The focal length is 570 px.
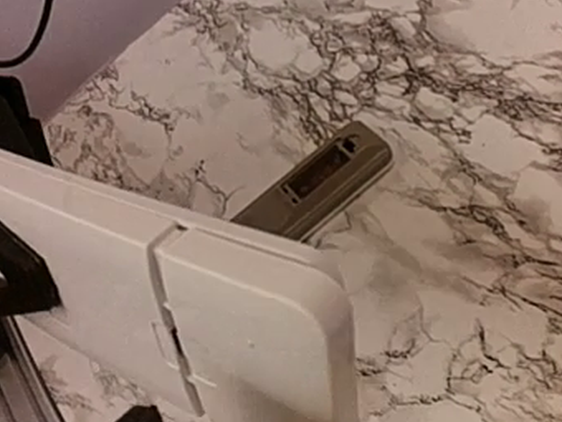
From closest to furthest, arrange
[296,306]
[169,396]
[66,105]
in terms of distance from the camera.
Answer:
[296,306], [169,396], [66,105]

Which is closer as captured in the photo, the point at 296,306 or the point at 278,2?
the point at 296,306

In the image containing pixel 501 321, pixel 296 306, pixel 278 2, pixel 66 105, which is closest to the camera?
pixel 296 306

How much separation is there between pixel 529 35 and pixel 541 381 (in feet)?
0.912

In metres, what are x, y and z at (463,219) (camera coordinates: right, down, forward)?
(0.118, 0.006, 0.357)

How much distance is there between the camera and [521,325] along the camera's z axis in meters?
0.306

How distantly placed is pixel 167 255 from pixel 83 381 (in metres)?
0.356

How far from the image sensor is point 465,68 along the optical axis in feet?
1.389

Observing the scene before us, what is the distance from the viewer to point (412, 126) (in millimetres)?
414

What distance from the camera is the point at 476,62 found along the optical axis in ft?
1.385

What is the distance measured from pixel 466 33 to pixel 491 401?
11.82 inches

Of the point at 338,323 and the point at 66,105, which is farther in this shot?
the point at 66,105

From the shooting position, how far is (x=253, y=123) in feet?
1.596

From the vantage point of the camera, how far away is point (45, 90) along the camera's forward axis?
2.262 ft

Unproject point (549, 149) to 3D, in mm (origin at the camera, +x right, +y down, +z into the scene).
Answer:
(182, -39, 355)

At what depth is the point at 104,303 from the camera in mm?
130

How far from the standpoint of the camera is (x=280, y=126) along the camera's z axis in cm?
47.0

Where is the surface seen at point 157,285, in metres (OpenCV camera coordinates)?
(-0.025, 0.015, 0.114)

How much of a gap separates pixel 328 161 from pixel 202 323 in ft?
0.989

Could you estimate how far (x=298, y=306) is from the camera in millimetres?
95

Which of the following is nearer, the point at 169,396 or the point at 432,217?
the point at 169,396

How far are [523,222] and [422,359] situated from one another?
108 mm

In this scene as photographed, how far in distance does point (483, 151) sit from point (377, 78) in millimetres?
120
